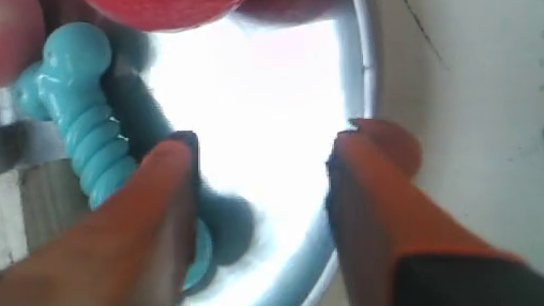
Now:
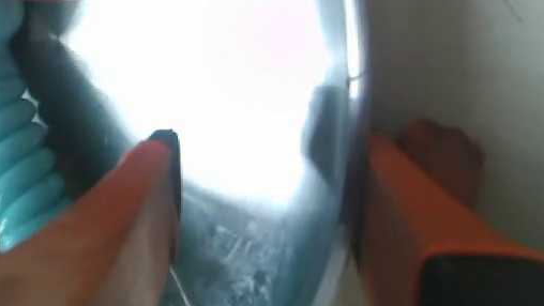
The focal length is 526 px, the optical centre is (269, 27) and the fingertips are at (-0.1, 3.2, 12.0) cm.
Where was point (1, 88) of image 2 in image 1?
[95, 112]
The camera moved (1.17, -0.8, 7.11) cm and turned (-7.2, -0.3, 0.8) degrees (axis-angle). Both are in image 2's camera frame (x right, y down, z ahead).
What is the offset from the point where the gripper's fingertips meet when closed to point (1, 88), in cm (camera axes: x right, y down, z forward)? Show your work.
Same point in image 1: (95, 112)
Lens distortion: small
Corrected for the turn = (95, 112) rotated by (7.2, 0.3, -0.8) degrees = (101, 47)
Parallax in x = 101 − 1 = 100 px
Pixels from centre = 101 − 269 = -168 px
Depth = (focal length × move right − pixels from centre × move ahead) ÷ parallax = (526 × 1.17 − (-168) × 7.11) ÷ 100 = (615.42 − (-1194.48)) ÷ 100 = 1809.9 ÷ 100 = 18.1 cm
Right of the camera = (x − centre x) × depth ÷ focal length = (1 − 269) × 18.1 ÷ 526 = -9.2 cm
Down from the camera = (y − centre y) × depth ÷ focal length = (88 − 27) × 18.1 ÷ 526 = 2.1 cm
From the fingertips = (right, down, depth) − fingertips = (-9.2, 2.1, 18.1) − (-0.1, 3.2, 12.0) = (-9.1, -1.1, 6.1) cm
Is that point where the fingertips would close? no
